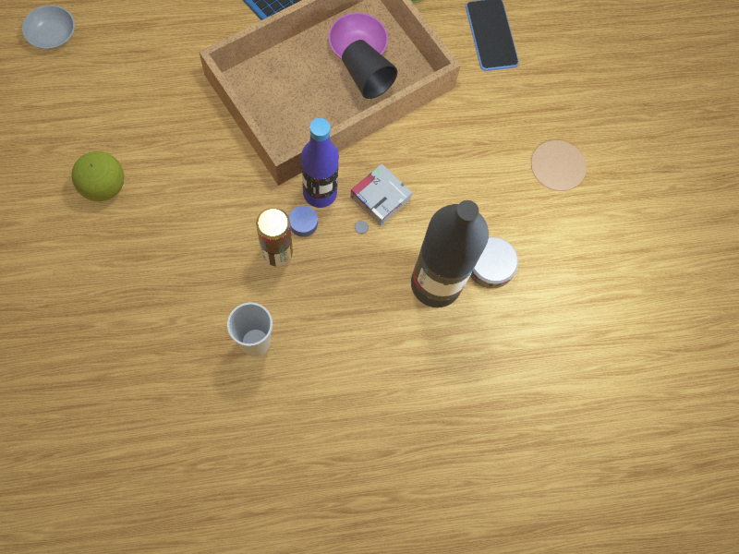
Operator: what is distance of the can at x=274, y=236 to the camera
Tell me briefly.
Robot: Maybe 1.25 metres.
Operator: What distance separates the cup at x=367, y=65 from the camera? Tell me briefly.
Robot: 1.40 metres or so.
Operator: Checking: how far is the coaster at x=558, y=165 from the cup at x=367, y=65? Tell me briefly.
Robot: Just about 0.39 metres.
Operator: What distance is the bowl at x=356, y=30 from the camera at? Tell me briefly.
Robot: Approximately 1.52 metres.
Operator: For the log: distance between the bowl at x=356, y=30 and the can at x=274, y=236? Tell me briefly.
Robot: I get 0.50 metres.
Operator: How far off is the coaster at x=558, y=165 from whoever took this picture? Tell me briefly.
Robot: 1.46 metres from the camera.
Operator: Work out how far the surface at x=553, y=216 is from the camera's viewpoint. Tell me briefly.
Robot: Its depth is about 1.43 metres.
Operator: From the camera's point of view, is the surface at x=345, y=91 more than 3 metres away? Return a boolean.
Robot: false
